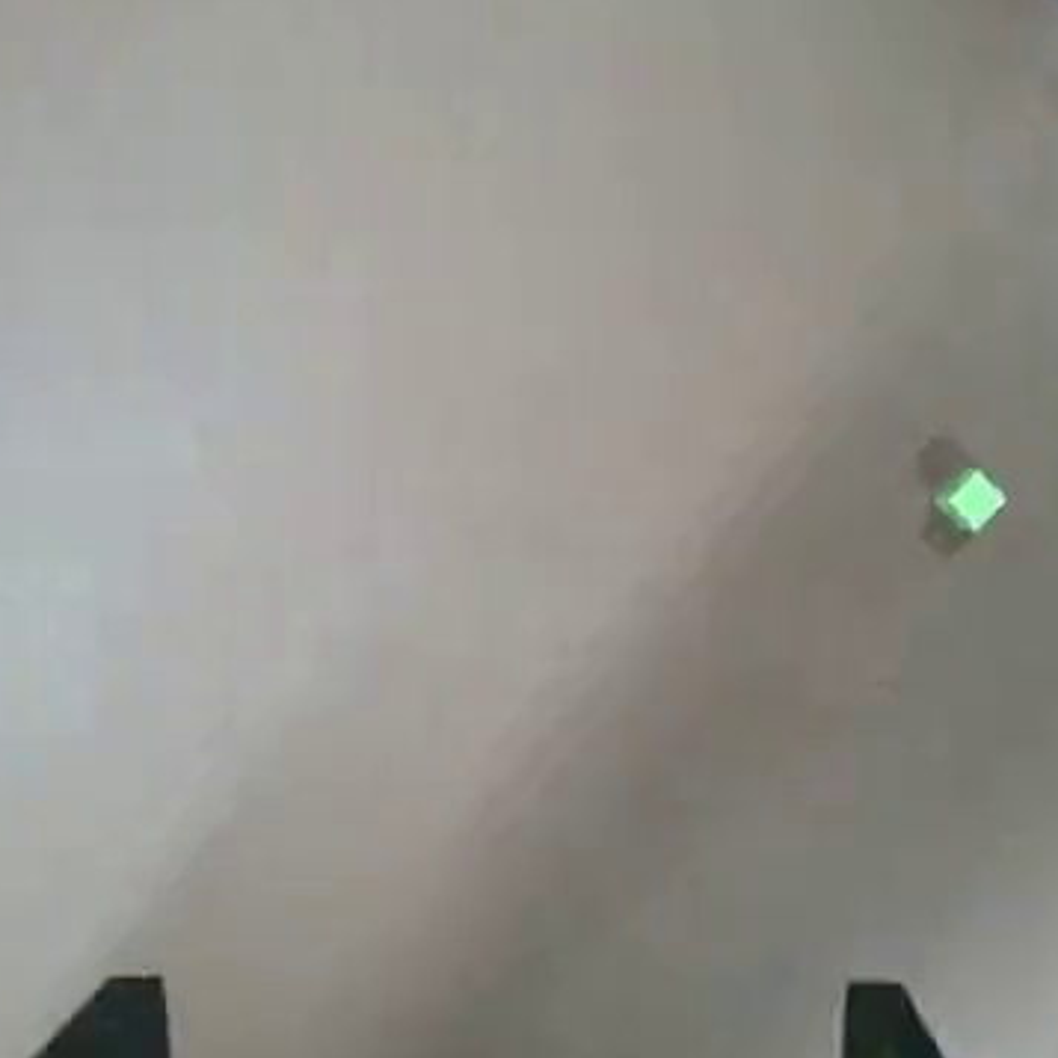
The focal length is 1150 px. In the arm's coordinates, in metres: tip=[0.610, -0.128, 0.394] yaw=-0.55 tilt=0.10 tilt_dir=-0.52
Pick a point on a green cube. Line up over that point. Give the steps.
Green cube: at (967, 508)
Spot straight below the gripper: (491, 632)
Gap right in the picture: about 0.220 m
Gap up in the picture: about 0.056 m
Picture right, in the arm's axes = (cos(yaw), sin(yaw)) = (cos(-0.55), sin(-0.55)) = (0.853, -0.523)
Picture up, in the arm's axes = (-sin(yaw), cos(yaw)) = (0.523, 0.853)
Move = gap right * picture right + gap up * picture up = 0.220 * (0.853, -0.523) + 0.056 * (0.523, 0.853) = (0.217, -0.067) m
Target = tip + move = (0.610, -0.128) + (0.217, -0.067) = (0.827, -0.195) m
Distance to move = sqrt(0.217^2 + (-0.067)^2) = 0.227 m
Already lined up (within 0.02 m)? 0.227 >= 0.02, so no
